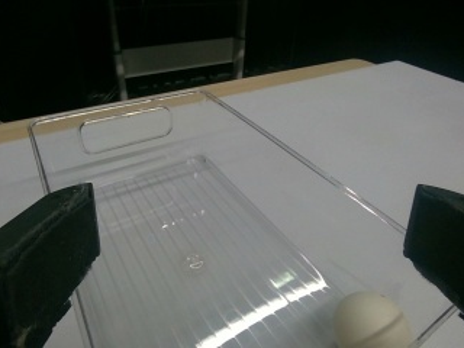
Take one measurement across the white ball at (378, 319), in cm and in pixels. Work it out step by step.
True span ≈ 3.8 cm
Endpoints: (334, 319), (406, 319)
Span in pixels = 406 - 334 = 72 px
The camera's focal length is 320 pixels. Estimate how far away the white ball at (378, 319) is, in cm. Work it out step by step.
Distance from the camera = focal length * true span / span in pixels = 320 * 3.8 / 72 = 16.9 cm
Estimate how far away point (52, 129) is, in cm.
41.4
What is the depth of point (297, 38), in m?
1.884
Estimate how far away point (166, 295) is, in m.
0.220
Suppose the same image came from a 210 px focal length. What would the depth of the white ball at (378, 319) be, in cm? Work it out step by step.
Distance from the camera = focal length * true span / span in pixels = 210 * 3.8 / 72 = 11.1 cm
